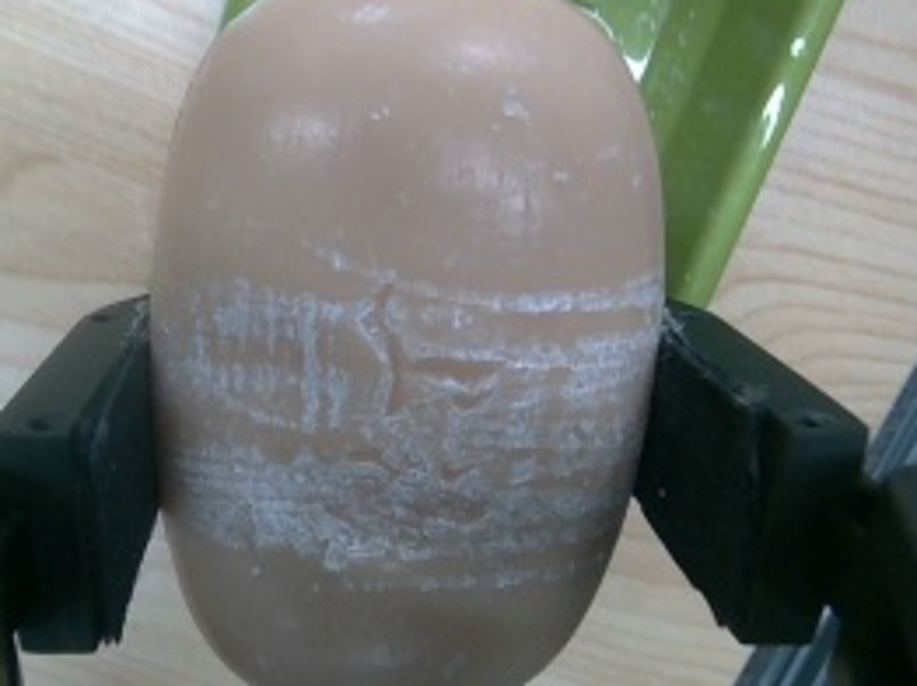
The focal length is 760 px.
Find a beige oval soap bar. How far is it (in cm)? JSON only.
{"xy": [407, 271], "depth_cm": 6.8}
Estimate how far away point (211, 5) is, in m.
0.149
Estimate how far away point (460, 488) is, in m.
0.075
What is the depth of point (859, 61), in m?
0.158
